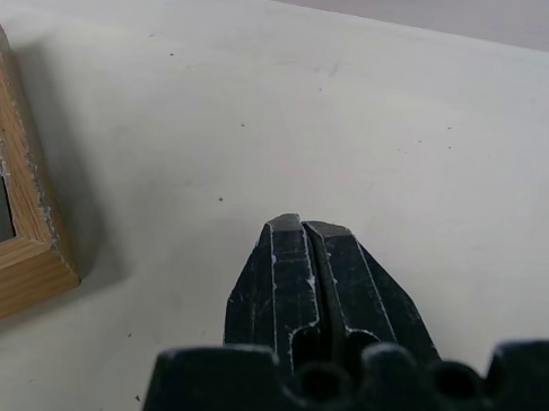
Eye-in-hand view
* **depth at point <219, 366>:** 5.6 centimetres
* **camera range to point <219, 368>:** 5.5 centimetres
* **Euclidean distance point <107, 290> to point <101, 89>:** 9.8 centimetres
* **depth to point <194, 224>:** 14.6 centimetres
